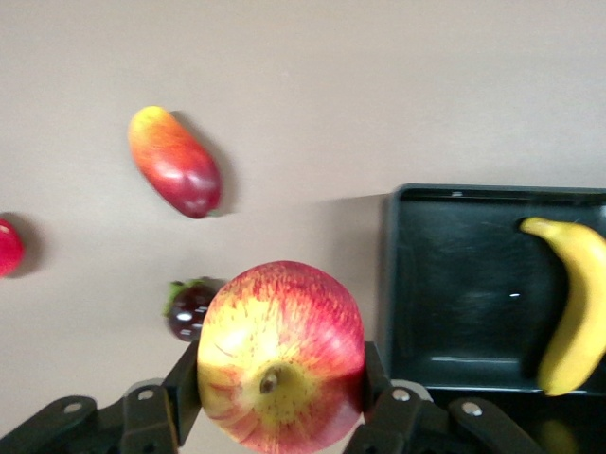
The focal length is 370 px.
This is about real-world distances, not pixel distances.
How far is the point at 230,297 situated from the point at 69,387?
427 mm

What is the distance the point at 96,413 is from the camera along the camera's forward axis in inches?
4.32

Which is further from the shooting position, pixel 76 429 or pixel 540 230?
pixel 540 230

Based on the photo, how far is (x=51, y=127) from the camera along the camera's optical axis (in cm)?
39.8

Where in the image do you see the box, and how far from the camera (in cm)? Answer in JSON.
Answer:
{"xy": [445, 285], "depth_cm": 40.3}

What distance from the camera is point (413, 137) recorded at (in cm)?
38.5

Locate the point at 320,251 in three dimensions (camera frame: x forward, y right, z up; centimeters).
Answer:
(40.4, 1.6, -2.2)

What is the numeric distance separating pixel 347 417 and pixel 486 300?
1.078 ft

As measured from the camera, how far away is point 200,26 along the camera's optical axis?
0.379 meters

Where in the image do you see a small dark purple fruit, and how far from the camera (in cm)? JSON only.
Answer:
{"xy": [190, 306], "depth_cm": 36.6}

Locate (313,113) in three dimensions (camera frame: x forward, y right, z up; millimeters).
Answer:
(386, 8, 123)

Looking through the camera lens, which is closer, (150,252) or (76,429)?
(76,429)

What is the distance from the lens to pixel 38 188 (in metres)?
0.408

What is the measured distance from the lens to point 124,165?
1.315ft

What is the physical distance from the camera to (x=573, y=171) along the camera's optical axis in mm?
383

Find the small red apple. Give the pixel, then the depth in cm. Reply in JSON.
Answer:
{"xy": [281, 355], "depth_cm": 12.5}

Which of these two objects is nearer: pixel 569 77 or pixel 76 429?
pixel 76 429

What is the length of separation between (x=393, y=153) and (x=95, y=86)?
0.327 metres

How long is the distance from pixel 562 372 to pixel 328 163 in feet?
1.068

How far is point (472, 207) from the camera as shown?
1.283 ft
